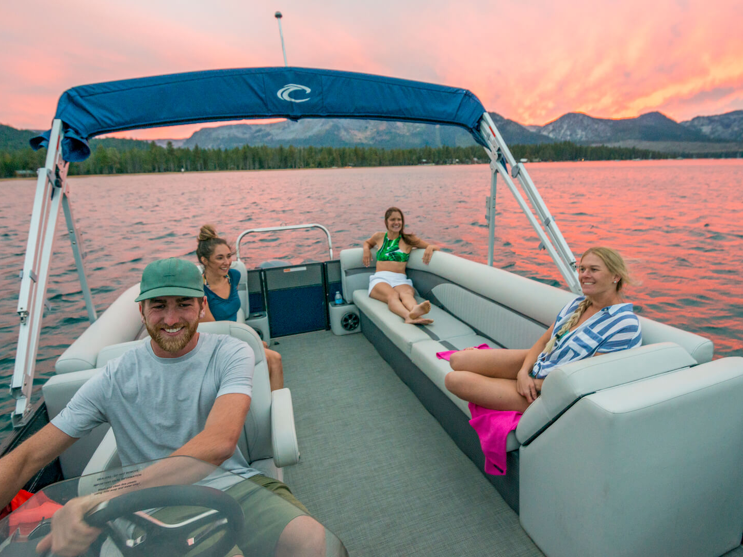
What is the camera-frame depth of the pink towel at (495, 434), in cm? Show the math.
Opposite edges: (495, 409), (495, 474)
True size across the view ≈ 29.0 cm
Size in the image = 474 - 409 = 65 px
Focal length ≈ 420 px
Distance from the camera = focal length * true size / size in the image = 420 * 29.0 / 65 = 187.4 cm
